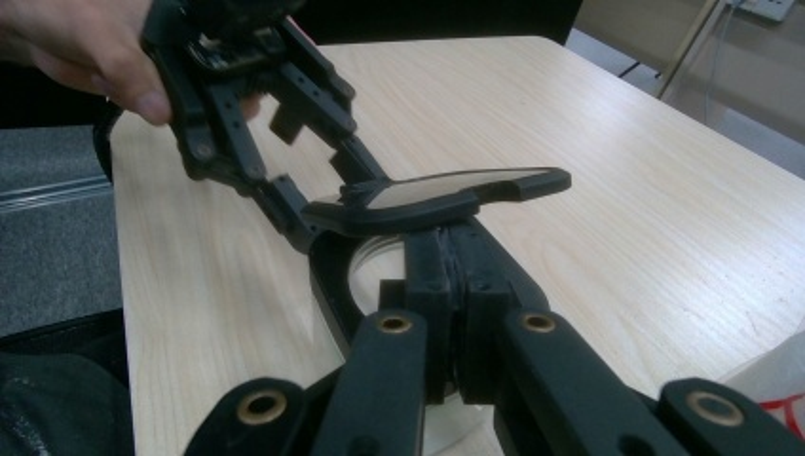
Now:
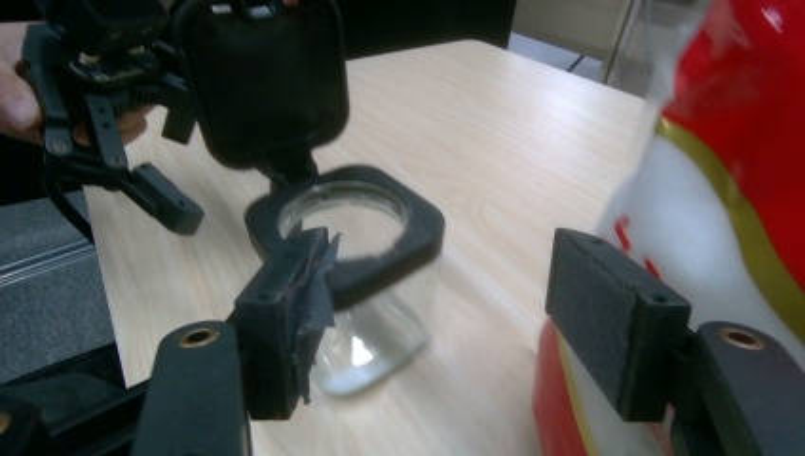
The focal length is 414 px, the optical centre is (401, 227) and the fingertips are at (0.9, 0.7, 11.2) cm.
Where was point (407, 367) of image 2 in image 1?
[454, 444]
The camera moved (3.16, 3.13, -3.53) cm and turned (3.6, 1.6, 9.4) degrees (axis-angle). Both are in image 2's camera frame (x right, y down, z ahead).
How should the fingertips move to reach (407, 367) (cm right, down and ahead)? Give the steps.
Same point in image 1: (454, 444)
Lens distortion: small
Corrected for the turn = (454, 444) rotated by (-3.6, -1.6, -9.4) degrees = (482, 466)
Shift in y = 466 - 367 = 99 px
Pixels from centre = 466 - 227 = 239 px
Depth = (focal length × move down - pixels from centre × move ahead) / shift = (414 × 3.13 - 239 × (-3.53)) / 99 = (1295.82 - (-843.67)) / 99 = 2139.49 / 99 = 21.6 cm
Right of the camera = (x - centre x) × depth / focal length = (407 - 401) × 21.6 / 414 = 0.3 cm
Down from the camera = (y - centre y) × depth / focal length = (367 - 227) × 21.6 / 414 = 7.3 cm
From the fingertips = (right, down, depth) - fingertips = (0.3, 7.3, 21.6) - (0.9, 0.7, 11.2) = (-0.6, 6.6, 10.4) cm
Between the fingers? no
